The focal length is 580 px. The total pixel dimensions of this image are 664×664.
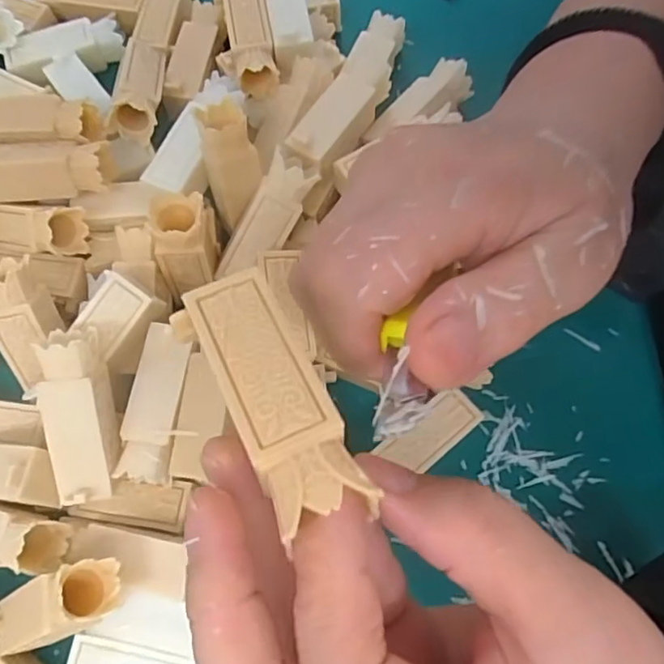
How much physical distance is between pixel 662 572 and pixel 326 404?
0.486 feet

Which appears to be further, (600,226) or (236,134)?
(236,134)

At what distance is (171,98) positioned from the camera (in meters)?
0.294

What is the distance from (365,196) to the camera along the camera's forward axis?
0.147 meters

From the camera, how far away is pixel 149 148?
0.925ft

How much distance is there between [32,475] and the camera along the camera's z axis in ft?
0.708

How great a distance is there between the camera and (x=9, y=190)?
26.1cm

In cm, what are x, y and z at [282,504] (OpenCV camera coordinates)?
(-0.9, 3.2, 10.9)

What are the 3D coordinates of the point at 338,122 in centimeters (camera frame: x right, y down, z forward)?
(0.3, -9.2, 25.6)

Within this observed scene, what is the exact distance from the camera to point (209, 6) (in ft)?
1.013

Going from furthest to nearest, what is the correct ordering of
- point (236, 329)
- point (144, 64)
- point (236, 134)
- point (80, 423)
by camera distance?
point (144, 64) → point (236, 134) → point (80, 423) → point (236, 329)

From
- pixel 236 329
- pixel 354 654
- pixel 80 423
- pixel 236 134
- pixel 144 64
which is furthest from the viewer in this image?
pixel 144 64

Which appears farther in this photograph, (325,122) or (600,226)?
(325,122)

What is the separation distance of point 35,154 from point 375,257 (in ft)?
0.653

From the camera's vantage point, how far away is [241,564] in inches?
4.44

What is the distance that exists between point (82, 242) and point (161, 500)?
0.121m

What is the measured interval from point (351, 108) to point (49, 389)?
0.171 metres

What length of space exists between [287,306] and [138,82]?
0.464ft

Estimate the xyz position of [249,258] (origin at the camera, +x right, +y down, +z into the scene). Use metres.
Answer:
(-0.036, -0.032, 0.255)

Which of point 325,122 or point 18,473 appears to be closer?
point 18,473

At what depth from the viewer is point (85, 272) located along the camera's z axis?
0.872 ft

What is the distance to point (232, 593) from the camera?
0.110 metres

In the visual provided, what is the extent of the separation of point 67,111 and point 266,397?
20.9cm
